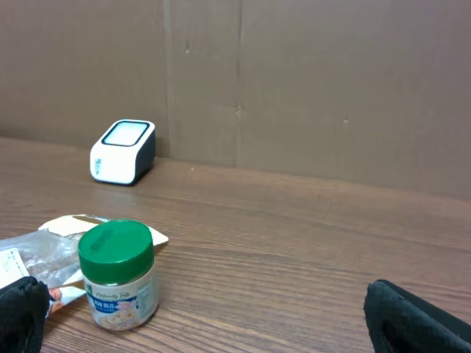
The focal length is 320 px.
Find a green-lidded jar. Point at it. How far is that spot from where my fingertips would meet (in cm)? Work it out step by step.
Where the fingertips would meet: at (212, 295), depth: about 9.5 cm
Green-lidded jar: at (117, 256), depth: about 27.3 cm
Forward = object depth - fingertip depth = 27.3 - 9.5 = 17.8 cm
Right of the fingertips: about -8.0 cm
Down from the fingertips: about 3.2 cm
Straight-line distance = sqrt(forward^2 + right^2 + down^2) = sqrt(17.8^2 + (-8.0)^2 + 3.2^2) = 19.8 cm
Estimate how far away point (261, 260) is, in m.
0.396
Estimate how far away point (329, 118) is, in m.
0.565
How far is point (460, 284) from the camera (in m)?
0.360
